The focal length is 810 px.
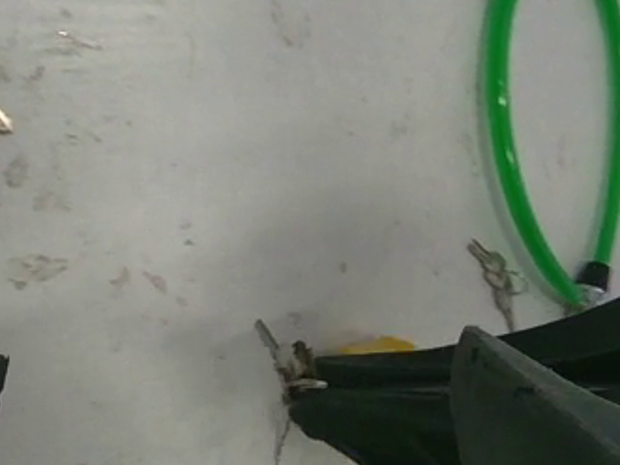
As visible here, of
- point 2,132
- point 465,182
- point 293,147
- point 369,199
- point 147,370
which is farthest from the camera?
point 465,182

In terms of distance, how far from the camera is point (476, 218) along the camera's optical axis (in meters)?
0.46

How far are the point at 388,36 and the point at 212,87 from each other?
0.12 meters

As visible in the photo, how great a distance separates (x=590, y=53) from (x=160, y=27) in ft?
1.18

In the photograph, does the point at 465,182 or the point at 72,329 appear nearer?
the point at 72,329

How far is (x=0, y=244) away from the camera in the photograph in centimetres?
25.0

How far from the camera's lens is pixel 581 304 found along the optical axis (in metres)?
0.54

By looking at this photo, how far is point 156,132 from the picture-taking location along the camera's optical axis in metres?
0.29

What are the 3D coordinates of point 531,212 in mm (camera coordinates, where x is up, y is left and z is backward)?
(11, -124, -471)

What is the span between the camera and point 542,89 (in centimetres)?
51.0

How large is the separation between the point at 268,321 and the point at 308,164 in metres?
0.07

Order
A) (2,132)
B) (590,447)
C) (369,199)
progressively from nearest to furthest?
1. (590,447)
2. (2,132)
3. (369,199)

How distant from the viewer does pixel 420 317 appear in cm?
42.9

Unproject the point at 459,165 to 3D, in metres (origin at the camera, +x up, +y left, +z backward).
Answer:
(0.036, -0.080, -0.447)

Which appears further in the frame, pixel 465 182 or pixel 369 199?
pixel 465 182

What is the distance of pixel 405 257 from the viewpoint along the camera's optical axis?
416 mm

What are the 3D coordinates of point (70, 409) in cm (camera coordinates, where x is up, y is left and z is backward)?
(-6.1, 8.3, -27.4)

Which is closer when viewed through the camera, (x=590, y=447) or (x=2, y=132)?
(x=590, y=447)

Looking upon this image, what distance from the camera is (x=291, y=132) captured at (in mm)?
347

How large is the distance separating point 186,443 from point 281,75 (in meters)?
0.15

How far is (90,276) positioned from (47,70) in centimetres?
7.1

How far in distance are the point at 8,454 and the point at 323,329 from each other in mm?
158

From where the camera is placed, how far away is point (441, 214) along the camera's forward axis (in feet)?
1.43
